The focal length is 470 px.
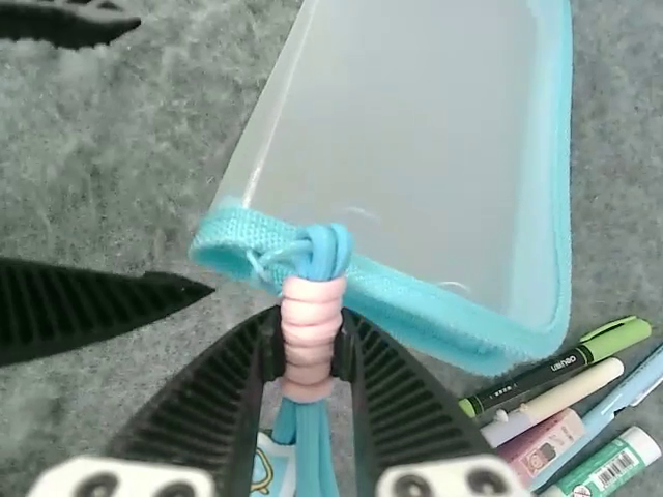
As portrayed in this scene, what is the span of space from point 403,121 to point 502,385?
0.155 m

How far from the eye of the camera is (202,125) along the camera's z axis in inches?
9.24

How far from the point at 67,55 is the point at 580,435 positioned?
0.333 metres

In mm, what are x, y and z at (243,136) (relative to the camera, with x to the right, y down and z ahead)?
(-50, -58, 238)

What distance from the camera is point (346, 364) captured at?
12.1 centimetres

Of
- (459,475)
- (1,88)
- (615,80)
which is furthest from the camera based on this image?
(615,80)

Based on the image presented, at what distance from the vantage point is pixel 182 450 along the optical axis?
80 mm

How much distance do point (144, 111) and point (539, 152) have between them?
0.202 metres

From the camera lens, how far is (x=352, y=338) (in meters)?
0.118

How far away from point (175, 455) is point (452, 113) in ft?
0.670

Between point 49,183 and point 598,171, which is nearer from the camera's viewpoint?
point 49,183

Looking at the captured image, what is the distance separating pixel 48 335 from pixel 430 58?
206mm

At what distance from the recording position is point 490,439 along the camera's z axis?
0.264 metres

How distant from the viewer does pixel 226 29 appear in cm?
23.2

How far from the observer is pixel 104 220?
23.2cm

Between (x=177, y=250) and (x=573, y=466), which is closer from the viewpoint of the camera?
(x=177, y=250)

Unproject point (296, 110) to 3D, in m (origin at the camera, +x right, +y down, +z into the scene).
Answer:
(-0.023, -0.070, 0.236)

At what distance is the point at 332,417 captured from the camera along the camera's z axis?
259 mm

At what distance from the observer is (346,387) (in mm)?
258

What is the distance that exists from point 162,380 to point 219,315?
0.147 feet

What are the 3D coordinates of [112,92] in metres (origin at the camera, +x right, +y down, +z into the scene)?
(-0.111, -0.076, 0.227)

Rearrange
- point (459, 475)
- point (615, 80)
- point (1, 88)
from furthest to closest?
point (615, 80) → point (1, 88) → point (459, 475)
